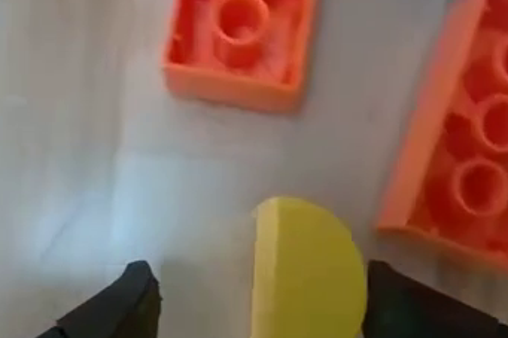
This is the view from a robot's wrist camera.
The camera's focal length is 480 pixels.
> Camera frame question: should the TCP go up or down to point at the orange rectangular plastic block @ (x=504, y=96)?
up
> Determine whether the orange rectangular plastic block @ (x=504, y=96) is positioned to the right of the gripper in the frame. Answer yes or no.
yes
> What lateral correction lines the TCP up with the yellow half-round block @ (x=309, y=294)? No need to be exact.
right 1 centimeter
